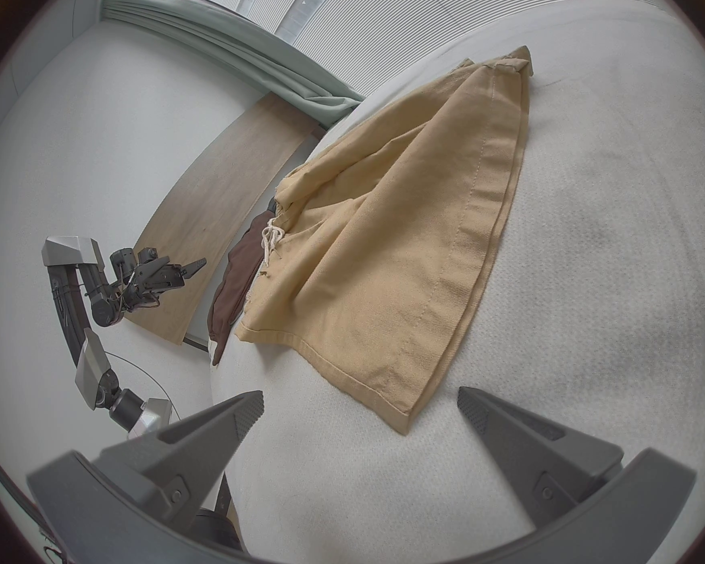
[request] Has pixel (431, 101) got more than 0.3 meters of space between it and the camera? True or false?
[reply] false
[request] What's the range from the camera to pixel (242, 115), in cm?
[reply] 92.1
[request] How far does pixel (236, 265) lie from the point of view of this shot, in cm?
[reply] 50.3
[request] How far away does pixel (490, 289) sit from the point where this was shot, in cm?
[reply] 7.7
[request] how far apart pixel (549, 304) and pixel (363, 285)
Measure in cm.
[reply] 10.5
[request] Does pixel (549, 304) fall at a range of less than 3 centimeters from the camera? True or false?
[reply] false
